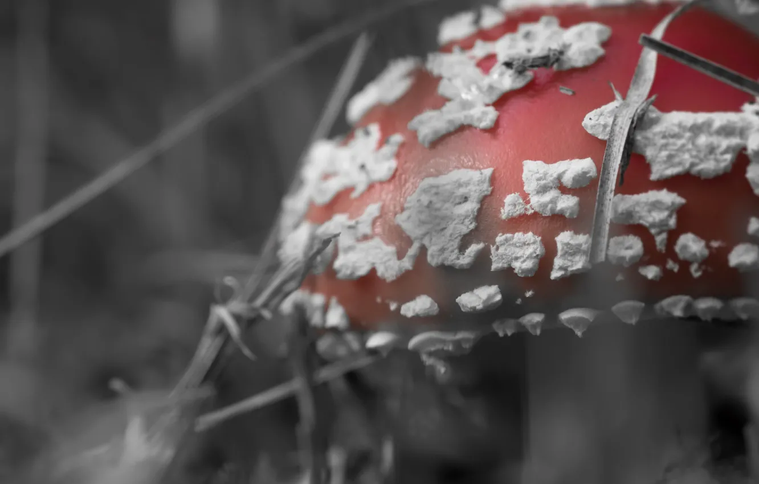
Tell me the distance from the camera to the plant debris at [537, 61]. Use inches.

It's roughly 5.1 in from the lens.

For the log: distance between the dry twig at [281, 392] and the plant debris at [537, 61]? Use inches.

Roughly 2.5 in.

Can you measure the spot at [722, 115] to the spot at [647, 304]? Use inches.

Somewhere around 1.0 in.

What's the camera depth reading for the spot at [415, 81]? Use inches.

I'd estimate 5.5 in.

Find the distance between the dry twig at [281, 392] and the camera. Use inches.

The camera is 5.9 in from the dry twig at [281, 392].

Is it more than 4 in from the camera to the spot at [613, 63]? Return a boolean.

true

